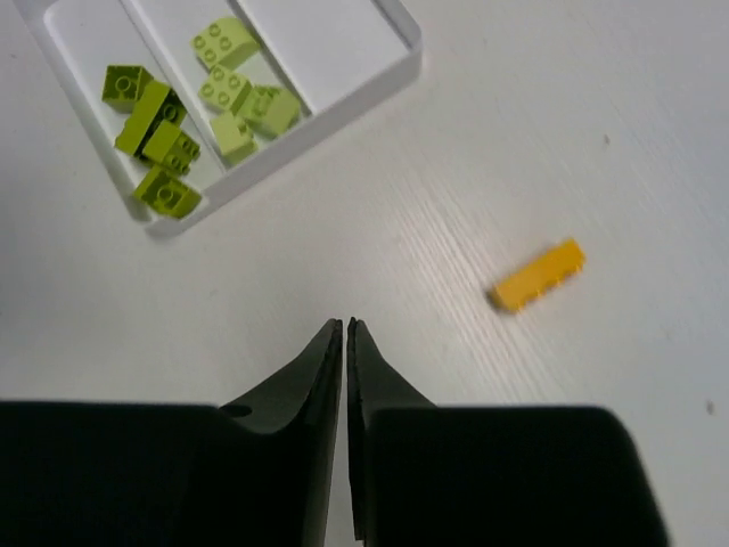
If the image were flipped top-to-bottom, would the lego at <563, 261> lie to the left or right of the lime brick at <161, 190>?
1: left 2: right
2
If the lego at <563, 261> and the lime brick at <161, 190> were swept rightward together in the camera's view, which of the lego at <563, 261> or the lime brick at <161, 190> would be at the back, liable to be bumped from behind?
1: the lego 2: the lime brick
2
